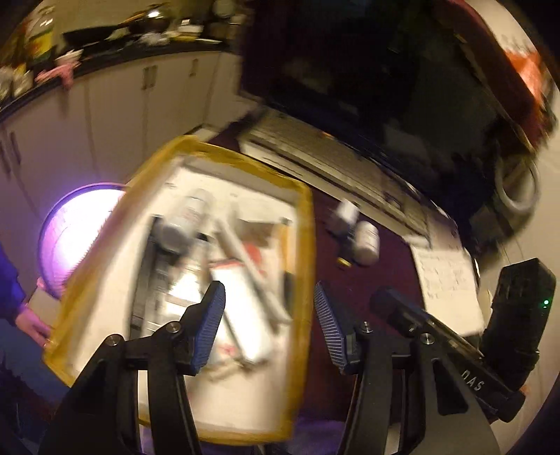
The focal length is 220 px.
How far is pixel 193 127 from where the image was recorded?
4.852 ft

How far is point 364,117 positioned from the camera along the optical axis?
370mm

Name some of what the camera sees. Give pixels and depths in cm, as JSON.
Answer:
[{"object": "white tray", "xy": [305, 224], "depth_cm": 24.1}]

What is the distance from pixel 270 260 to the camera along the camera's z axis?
9.26 inches

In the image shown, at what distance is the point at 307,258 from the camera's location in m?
0.205

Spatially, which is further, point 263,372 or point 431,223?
point 431,223

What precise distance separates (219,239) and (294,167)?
7.80 inches

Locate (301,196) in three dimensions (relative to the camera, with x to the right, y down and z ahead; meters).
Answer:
(0.041, -0.045, 0.279)

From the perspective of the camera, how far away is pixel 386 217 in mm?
379

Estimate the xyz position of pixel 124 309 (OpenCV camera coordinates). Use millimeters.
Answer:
(-125, 67, 145)

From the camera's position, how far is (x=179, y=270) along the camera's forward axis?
16.9cm

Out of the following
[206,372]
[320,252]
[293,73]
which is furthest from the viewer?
[293,73]

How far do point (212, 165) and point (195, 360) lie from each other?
24.9cm

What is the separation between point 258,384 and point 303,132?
1.364ft

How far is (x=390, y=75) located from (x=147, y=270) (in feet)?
1.546

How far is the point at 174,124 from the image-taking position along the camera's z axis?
3.991 ft

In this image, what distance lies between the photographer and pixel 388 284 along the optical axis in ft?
0.913

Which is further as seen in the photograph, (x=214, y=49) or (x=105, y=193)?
(x=214, y=49)
